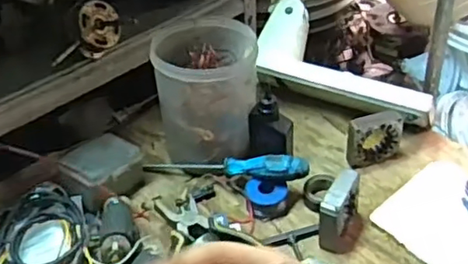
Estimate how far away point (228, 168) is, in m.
0.784
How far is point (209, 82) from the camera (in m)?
0.762
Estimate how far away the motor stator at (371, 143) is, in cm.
83.0
